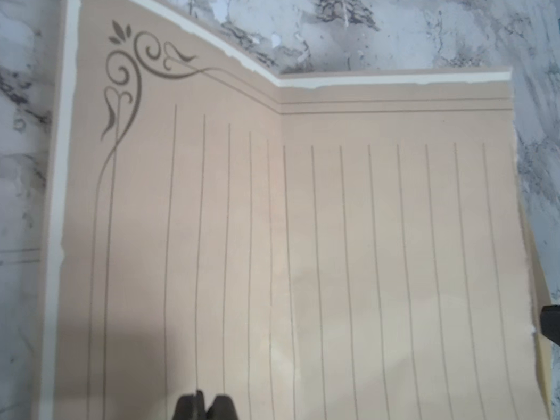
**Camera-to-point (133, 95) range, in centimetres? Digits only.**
10.1

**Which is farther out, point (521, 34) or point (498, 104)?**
point (521, 34)

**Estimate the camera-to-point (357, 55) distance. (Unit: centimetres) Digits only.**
20.9

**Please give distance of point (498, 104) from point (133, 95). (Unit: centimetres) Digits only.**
14.0

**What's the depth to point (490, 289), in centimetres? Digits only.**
15.8

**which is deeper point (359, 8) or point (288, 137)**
point (359, 8)

